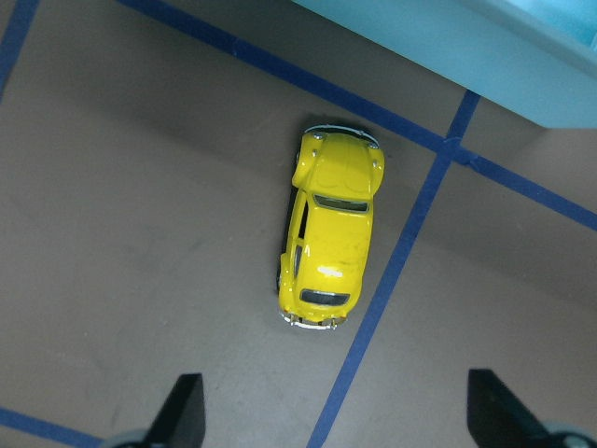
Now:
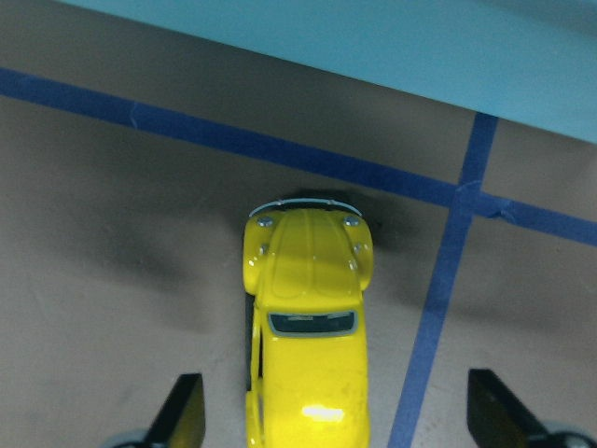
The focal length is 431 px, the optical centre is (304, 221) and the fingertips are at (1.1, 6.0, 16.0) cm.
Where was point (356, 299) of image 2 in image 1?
[369, 196]
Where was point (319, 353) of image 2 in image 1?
[343, 222]
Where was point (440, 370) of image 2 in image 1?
[411, 263]
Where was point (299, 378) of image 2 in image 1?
[329, 235]
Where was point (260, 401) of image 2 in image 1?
[298, 251]
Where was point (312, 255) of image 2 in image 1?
[346, 162]
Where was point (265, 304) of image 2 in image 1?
[311, 188]
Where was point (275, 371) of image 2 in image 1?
[315, 227]
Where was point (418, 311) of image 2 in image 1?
[403, 220]
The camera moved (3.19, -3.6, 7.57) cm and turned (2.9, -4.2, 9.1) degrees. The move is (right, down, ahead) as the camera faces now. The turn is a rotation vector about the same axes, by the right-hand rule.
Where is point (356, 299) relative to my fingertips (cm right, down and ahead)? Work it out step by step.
In image 1: (369, 196)
Lens distortion: small
Without the rotation = (369, 196) rotated by (-2.9, 4.2, -9.1) degrees = (398, 205)
Disparity in y = 205 - 299 = -94 px
Pixels from centre = 205 - 221 = -16 px
Depth = (focal length * move down - pixels from centre * move ahead) / disparity = (431 * (-3.6) - (-16) * 7.57) / (-94) = (-1551.6 - (-121.12)) / (-94) = -1430.48 / (-94) = 15.2 cm
Right of the camera = (x - centre x) * depth / focal length = (356 - 304) * 15.2 / 431 = 1.8 cm
Down from the camera = (y - centre y) * depth / focal length = (299 - 221) * 15.2 / 431 = 2.8 cm
Offset = (right, down, depth) - fingertips = (1.8, 2.8, 15.2) - (1.1, 6.0, 16.0) = (0.7, -3.2, -0.8) cm
Between the fingers? no
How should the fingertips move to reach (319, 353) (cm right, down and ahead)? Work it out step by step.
In image 1: (343, 222)
Lens distortion: small
Without the rotation = (343, 222) rotated by (-2.9, 4.2, -9.1) degrees = (376, 235)
Disparity in y = 235 - 353 = -118 px
Pixels from centre = 235 - 221 = 14 px
Depth = (focal length * move down - pixels from centre * move ahead) / disparity = (431 * (-3.6) - 14 * 7.57) / (-118) = (-1551.6 - 105.98) / (-118) = -1657.58 / (-118) = 14.0 cm
Right of the camera = (x - centre x) * depth / focal length = (319 - 304) * 14.0 / 431 = 0.5 cm
Down from the camera = (y - centre y) * depth / focal length = (353 - 221) * 14.0 / 431 = 4.3 cm
Offset = (right, down, depth) - fingertips = (0.5, 4.3, 14.0) - (1.1, 6.0, 16.0) = (-0.6, -1.7, -2.0) cm
Between the fingers? no
